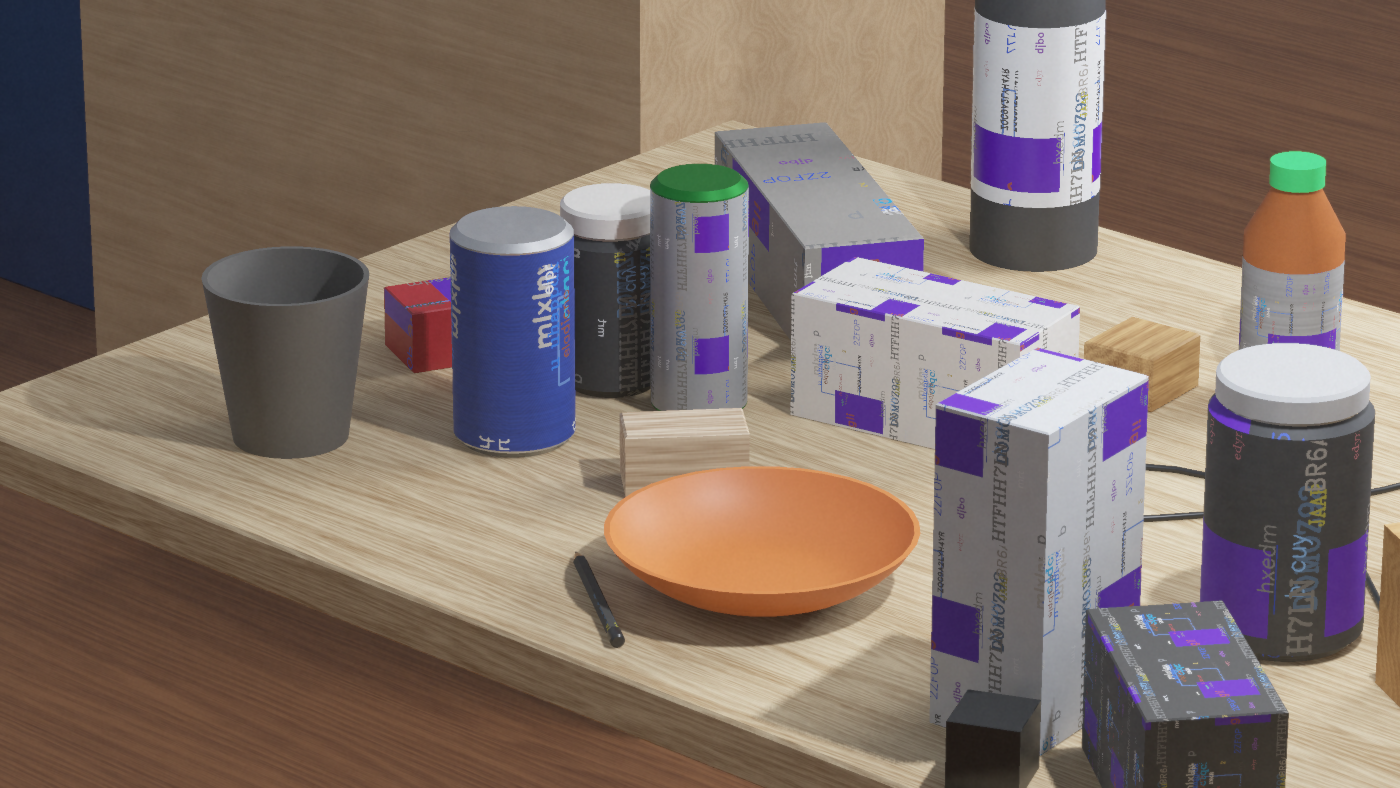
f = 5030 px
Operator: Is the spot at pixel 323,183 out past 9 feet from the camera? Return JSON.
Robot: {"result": true}
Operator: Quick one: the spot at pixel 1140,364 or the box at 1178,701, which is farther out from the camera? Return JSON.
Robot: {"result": "spot at pixel 1140,364"}
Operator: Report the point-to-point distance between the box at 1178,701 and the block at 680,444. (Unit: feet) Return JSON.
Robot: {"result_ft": 1.5}
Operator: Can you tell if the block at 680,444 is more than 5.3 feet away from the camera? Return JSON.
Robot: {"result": true}
